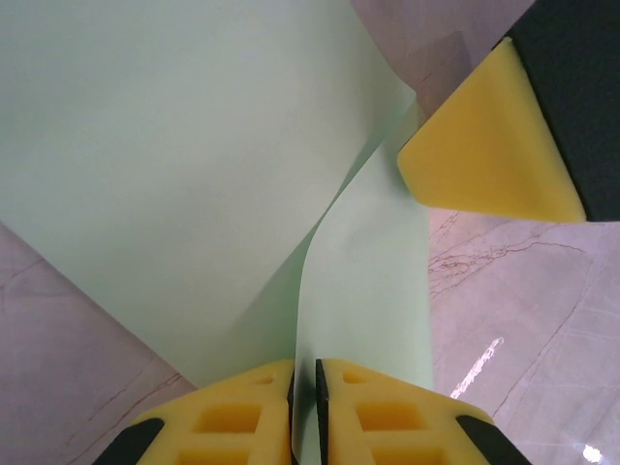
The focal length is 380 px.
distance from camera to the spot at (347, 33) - 0.102 meters
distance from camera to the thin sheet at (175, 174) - 0.083 meters
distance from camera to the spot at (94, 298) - 0.076 meters
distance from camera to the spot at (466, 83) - 0.070 meters
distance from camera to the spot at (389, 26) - 0.108 meters
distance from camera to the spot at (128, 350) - 0.079 meters
